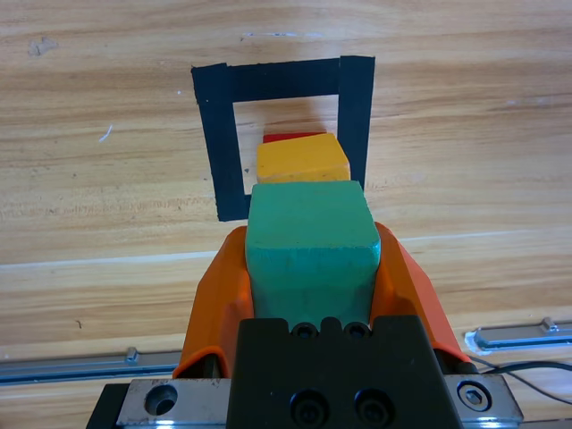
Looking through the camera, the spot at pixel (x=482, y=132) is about 22 cm away.
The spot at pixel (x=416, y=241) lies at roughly 27 cm from the camera.
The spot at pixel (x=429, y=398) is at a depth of 6 cm.
